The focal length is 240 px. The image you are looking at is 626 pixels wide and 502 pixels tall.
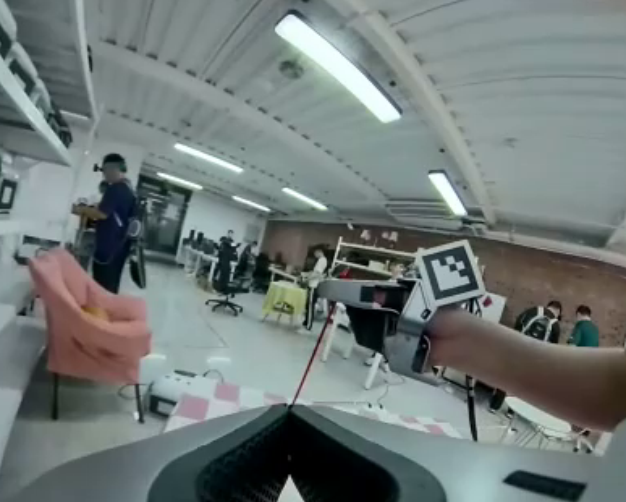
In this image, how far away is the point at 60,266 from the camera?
1.02m

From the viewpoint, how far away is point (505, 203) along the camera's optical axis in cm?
331.7

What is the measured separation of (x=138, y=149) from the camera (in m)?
4.45

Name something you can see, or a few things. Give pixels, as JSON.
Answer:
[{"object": "stick", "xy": [311, 361]}]

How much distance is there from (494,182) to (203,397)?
388.6 centimetres

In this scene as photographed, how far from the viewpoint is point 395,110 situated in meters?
1.87

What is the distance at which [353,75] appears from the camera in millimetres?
1610

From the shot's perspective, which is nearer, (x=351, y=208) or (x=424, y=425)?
(x=424, y=425)

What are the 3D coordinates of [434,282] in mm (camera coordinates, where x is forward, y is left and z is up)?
(253, -132, -32)

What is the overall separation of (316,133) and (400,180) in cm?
157.4

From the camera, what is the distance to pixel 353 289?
296mm

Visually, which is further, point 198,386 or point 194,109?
point 194,109

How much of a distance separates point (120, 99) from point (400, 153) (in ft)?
13.79

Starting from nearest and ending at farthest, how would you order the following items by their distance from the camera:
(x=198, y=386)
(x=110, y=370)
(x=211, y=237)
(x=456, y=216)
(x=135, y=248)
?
(x=198, y=386) → (x=110, y=370) → (x=135, y=248) → (x=456, y=216) → (x=211, y=237)

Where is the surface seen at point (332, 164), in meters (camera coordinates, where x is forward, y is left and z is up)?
(3.799, -0.314, 1.363)

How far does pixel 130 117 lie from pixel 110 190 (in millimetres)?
2936

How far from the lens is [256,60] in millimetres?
2062

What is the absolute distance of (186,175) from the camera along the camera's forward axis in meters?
4.68
